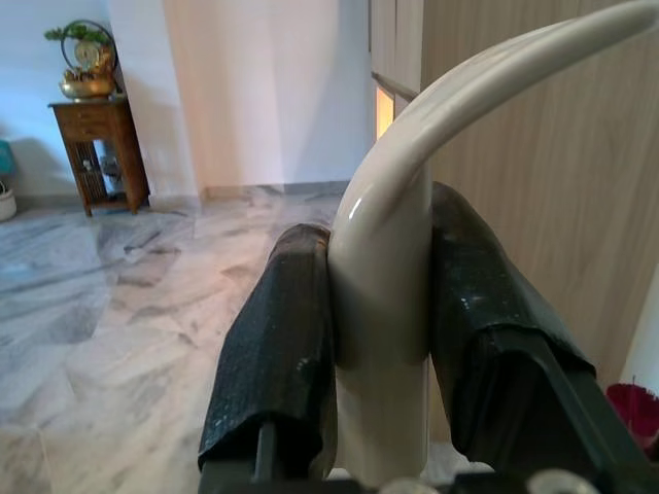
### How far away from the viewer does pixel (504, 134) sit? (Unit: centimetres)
Somewhere near 62.1 cm.

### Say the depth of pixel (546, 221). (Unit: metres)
0.675 m.

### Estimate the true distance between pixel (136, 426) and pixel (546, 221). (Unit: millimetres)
About 1038 mm.

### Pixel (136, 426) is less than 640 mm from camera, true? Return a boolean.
False

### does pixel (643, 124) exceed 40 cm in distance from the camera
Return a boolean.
True

